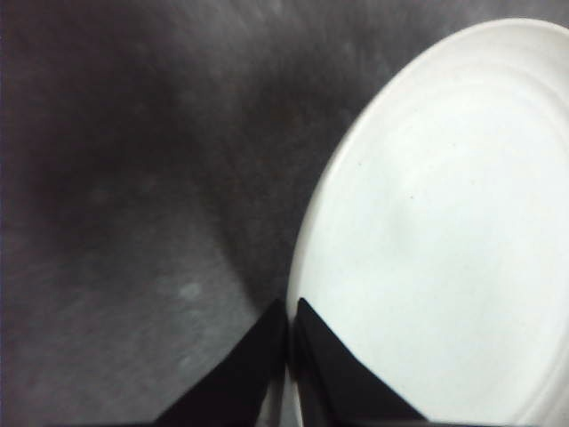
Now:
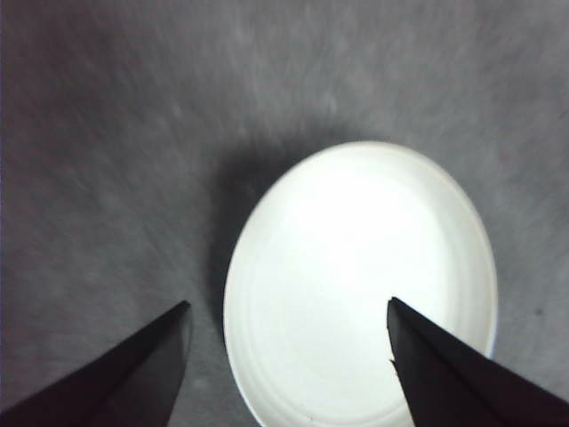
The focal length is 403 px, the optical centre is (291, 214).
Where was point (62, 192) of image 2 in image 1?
[128, 76]
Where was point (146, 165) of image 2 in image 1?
[233, 64]
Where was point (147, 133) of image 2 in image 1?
[239, 25]
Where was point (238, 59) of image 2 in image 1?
out of view
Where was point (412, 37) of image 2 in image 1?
out of view
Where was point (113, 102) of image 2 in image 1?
out of view
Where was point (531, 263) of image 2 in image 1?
out of view
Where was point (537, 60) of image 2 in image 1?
out of view
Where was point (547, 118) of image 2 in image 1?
out of view
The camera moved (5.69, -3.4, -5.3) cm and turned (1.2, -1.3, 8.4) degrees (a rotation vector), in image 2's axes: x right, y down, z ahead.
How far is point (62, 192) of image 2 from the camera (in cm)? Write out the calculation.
Same point in image 1: (128, 76)
Lens distortion: small
Corrected for the turn = (128, 76) rotated by (-1.2, 1.3, -8.4) degrees = (122, 111)
Disparity in y = 111 − 192 = -81 px
Pixels from centre = 111 − 214 = -103 px
Depth = (focal length × move down − pixels from centre × move ahead) / disparity = (403 × (-3.4) − (-103) × (-5.3)) / (-81) = (-1370.2 − 545.9) / (-81) = -1916.1 / (-81) = 23.7 cm
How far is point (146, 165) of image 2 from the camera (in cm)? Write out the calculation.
Same point in image 1: (233, 64)
Lens distortion: small
Corrected for the turn = (233, 64) rotated by (-1.2, 1.3, -8.4) degrees = (222, 83)
Disparity in y = 83 − 165 = -82 px
Pixels from centre = 83 − 214 = -131 px
Depth = (focal length × move down − pixels from centre × move ahead) / disparity = (403 × (-3.4) − (-131) × (-5.3)) / (-82) = (-1370.2 − 694.3) / (-82) = -2064.5 / (-82) = 25.2 cm
